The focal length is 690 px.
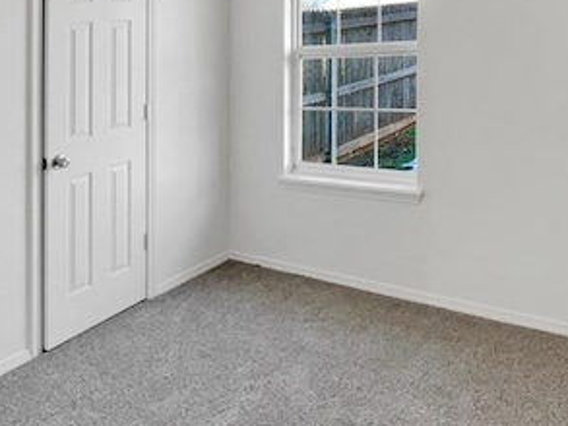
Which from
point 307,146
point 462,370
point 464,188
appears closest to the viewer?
point 462,370

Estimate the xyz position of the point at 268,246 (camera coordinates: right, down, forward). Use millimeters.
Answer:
(-93, 219, 4581)

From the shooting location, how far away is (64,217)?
11.7 ft

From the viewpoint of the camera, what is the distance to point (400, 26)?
3.86 meters

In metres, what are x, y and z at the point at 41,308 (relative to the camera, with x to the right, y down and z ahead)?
(-1.17, 0.46, 3.49)

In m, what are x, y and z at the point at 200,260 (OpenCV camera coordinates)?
(-0.53, 0.30, 4.55)

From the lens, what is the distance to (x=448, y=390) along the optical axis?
2850 millimetres

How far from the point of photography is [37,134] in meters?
3.40

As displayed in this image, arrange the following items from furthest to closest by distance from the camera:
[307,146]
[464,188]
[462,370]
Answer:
[307,146] → [464,188] → [462,370]

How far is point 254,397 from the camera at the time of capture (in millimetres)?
2884

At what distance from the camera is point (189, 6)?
423cm

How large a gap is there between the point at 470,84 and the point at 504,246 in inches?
33.6

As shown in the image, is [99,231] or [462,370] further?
[99,231]

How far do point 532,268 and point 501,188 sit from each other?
16.7 inches

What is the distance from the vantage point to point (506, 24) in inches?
131

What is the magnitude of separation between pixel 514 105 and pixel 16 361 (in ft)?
8.80

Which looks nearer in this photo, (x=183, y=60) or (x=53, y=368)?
(x=53, y=368)

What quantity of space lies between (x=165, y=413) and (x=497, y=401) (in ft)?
4.29

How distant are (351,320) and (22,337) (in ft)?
5.31

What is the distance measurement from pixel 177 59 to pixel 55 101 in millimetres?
952

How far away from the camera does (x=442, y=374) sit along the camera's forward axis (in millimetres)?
2989

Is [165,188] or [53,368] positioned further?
[165,188]

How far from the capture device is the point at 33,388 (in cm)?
311
